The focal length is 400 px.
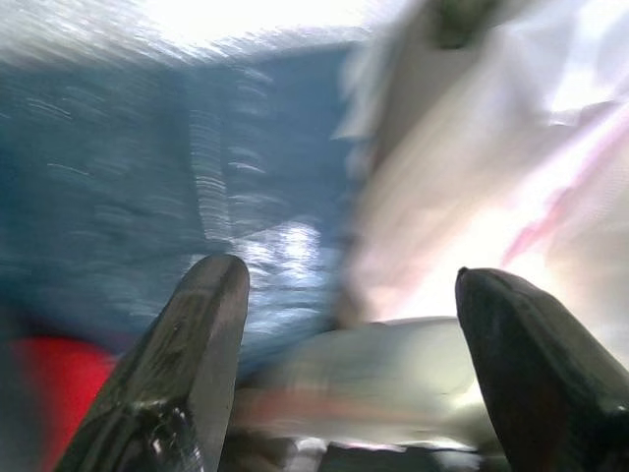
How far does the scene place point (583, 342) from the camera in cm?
6.7

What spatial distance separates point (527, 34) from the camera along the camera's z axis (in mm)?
362

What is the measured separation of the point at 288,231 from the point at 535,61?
328 mm

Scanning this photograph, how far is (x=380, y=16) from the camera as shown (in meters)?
0.395

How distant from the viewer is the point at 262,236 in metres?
0.502

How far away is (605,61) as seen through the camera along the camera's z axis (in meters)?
0.352

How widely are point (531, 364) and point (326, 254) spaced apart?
0.547 metres

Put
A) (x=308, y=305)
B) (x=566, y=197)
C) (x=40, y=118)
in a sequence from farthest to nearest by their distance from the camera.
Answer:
(x=308, y=305) → (x=566, y=197) → (x=40, y=118)

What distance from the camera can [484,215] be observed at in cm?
48.0

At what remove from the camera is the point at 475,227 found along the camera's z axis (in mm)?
498

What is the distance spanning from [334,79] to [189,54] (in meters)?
0.164

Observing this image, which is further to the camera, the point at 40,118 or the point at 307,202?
the point at 307,202

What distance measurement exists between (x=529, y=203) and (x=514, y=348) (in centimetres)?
44.4

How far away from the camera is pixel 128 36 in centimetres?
27.5

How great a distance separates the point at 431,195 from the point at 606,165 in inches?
7.51

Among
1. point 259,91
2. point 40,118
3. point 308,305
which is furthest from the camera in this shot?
point 308,305

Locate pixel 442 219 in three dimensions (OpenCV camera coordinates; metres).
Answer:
(0.165, -0.024, 0.518)

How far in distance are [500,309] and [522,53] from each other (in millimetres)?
377

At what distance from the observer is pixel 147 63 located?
29.8 cm

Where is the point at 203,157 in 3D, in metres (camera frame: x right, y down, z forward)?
(-0.111, -0.079, 0.388)

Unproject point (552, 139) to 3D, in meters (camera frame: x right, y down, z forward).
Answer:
(0.235, -0.099, 0.390)

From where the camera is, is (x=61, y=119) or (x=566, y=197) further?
(x=566, y=197)
